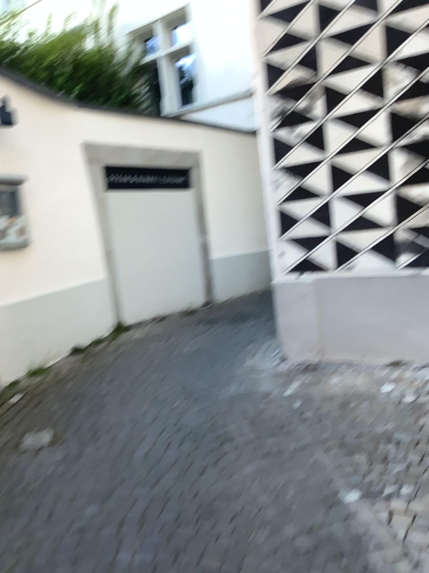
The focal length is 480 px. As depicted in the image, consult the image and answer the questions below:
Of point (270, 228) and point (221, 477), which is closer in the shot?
point (221, 477)

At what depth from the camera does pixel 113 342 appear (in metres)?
4.67

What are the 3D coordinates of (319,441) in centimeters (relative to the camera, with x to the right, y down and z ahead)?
(56, 84, 252)

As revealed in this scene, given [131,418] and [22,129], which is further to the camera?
[22,129]

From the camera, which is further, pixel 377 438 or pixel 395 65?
pixel 395 65

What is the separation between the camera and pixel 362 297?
11.3ft

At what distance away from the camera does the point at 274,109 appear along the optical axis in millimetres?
3549

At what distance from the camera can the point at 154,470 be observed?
2.34 meters

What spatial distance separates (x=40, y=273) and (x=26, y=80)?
182 centimetres

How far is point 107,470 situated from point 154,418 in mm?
564

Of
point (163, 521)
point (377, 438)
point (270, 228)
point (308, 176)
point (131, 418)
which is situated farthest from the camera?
point (270, 228)

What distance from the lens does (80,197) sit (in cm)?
498

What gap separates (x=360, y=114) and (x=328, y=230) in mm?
812

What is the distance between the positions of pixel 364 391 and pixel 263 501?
1181 mm

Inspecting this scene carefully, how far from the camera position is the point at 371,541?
179 centimetres

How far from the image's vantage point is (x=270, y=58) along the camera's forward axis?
11.4ft

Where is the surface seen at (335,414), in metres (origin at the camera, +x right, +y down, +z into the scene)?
(0.70, 0.77, 2.77)

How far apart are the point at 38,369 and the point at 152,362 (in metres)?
0.95

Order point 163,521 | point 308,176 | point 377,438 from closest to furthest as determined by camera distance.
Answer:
point 163,521
point 377,438
point 308,176

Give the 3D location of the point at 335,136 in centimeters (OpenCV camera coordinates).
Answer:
(85, -100, 333)

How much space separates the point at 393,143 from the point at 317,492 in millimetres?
2213

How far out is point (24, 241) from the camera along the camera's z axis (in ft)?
13.2

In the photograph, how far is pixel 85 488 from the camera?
2.23 meters
